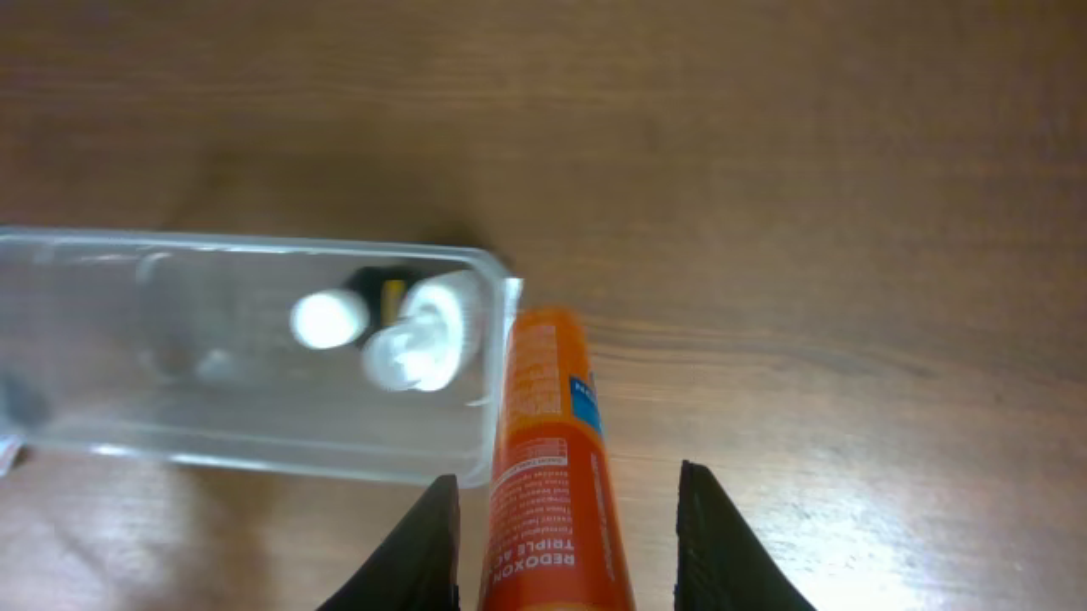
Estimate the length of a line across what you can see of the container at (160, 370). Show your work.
Actual size ≈ 18.1 cm
Edge pixels: (245, 467), (261, 239)
Apparent size = √((261 - 245)² + (467 - 239)²) = 229 px
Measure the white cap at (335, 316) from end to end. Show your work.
Actual size ≈ 4.0 cm
Edge pixels: (291, 328), (367, 309)
Apparent size = √((367 - 291)² + (328 - 309)²) = 78 px
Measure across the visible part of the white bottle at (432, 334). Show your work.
Actual size ≈ 4.6 cm
Edge pixels: (401, 308), (467, 362)
Apparent size = √((467 - 401)² + (362 - 308)²) = 85 px
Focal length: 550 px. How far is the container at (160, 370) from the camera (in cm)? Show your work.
Depth = focal length · actual size / apparent size = 550 · 18.1 / 229 = 43.5 cm
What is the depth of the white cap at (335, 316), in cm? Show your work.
Depth = focal length · actual size / apparent size = 550 · 4.0 / 78 = 28.2 cm
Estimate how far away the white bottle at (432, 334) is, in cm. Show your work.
Depth = focal length · actual size / apparent size = 550 · 4.6 / 85 = 29.8 cm
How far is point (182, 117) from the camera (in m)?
0.40
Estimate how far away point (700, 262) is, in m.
0.37
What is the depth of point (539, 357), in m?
0.15
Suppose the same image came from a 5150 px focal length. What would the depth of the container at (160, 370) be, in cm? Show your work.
Depth = focal length · actual size / apparent size = 5150 · 18.1 / 229 = 407.1 cm
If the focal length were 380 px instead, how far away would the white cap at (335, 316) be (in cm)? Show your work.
Depth = focal length · actual size / apparent size = 380 · 4.0 / 78 = 19.5 cm
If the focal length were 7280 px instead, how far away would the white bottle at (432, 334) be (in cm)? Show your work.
Depth = focal length · actual size / apparent size = 7280 · 4.6 / 85 = 394.0 cm
